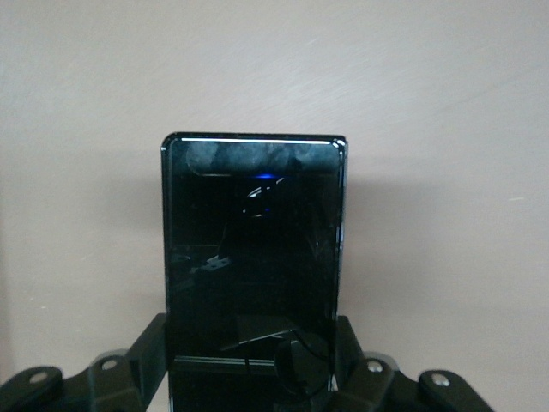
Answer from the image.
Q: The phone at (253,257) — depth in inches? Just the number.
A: 5.0
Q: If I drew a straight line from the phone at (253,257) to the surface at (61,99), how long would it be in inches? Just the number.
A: 5.9
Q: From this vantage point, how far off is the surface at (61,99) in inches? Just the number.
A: 7.3
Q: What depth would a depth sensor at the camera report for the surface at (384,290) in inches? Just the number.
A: 7.4
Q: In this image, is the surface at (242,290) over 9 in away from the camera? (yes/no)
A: no
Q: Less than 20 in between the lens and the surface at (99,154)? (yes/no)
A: yes
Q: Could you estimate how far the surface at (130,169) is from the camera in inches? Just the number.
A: 7.4
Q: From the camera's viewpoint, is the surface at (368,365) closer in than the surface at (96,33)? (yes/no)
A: yes
